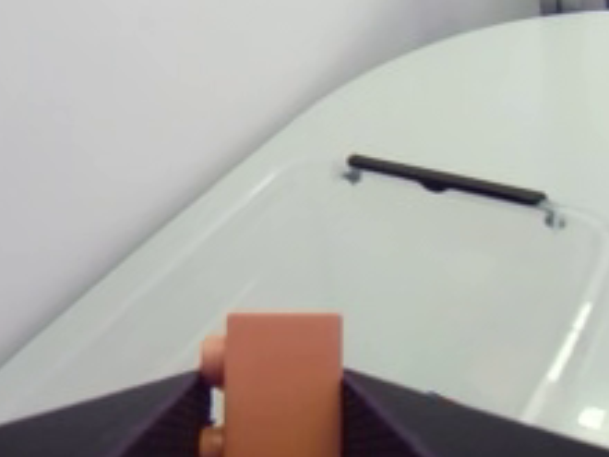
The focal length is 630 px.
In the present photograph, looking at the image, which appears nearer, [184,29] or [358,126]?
[184,29]

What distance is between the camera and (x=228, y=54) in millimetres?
686

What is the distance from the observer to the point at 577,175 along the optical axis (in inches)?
22.01

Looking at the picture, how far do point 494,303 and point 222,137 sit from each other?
0.465m

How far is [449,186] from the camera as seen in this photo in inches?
11.35

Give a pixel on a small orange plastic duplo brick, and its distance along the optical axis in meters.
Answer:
[286, 402], 0.104 meters

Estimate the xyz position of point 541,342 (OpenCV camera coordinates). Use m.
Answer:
(0.120, 0.057, 0.298)

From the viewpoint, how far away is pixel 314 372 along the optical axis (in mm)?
105

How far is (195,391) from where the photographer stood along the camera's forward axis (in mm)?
97

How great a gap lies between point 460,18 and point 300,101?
46.6 cm

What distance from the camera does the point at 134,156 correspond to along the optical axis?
617 millimetres

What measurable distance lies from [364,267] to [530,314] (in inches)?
3.90

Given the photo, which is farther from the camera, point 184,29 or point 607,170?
point 184,29

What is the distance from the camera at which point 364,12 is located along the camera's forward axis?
863mm

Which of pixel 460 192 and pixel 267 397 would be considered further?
pixel 460 192

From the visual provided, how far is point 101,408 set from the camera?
7.6 cm

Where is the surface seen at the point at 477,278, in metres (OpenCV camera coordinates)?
(0.087, 0.025, 0.308)

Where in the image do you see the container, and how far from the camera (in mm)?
[585, 292], 222 mm

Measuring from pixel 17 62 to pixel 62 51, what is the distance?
46 millimetres
